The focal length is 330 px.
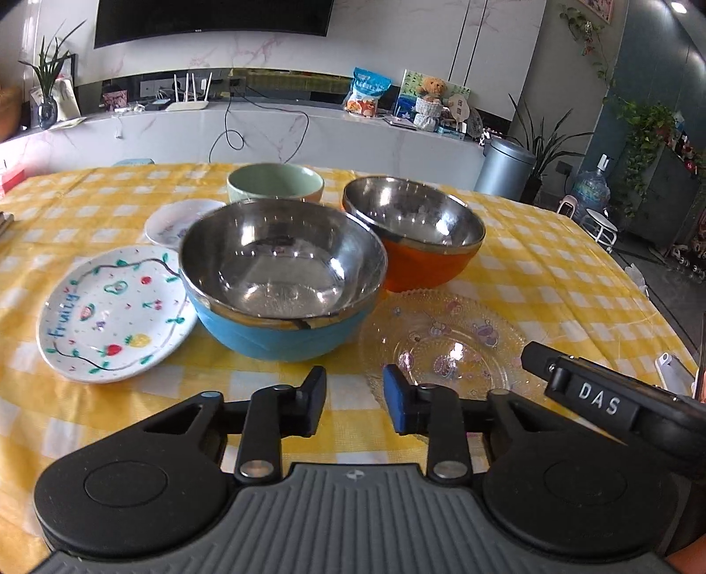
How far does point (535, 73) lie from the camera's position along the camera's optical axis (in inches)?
55.43

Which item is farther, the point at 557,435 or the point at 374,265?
the point at 374,265

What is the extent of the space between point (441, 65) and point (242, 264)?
1.736 metres

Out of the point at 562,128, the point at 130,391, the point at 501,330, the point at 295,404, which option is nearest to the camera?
the point at 295,404

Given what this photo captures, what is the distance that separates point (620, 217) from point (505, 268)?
2.130 m

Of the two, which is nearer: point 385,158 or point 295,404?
point 295,404

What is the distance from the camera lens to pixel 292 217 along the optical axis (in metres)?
0.226

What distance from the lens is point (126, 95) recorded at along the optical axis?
117.4cm

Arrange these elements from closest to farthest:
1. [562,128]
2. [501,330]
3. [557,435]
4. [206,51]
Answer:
[557,435]
[501,330]
[206,51]
[562,128]

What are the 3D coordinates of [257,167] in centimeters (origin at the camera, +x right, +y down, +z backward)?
(-10.3, -13.6, -32.4)

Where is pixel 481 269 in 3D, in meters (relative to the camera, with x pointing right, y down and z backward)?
(0.142, -0.028, -0.348)

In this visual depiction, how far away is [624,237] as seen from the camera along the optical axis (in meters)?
2.074

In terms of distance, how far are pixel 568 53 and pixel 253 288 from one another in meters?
2.335

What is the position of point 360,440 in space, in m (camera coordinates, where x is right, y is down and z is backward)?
(0.004, 0.084, -0.177)

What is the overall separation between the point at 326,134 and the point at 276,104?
300 mm

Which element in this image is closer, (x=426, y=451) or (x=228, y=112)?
(x=426, y=451)

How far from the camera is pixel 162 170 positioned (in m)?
0.405

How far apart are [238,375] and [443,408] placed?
0.146m

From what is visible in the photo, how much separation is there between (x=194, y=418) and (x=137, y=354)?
13.3cm

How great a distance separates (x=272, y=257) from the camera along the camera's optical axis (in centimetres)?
21.9

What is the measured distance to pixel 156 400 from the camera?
0.536ft

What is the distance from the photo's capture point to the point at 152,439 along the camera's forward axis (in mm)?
62

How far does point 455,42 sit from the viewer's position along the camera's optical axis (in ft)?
4.205
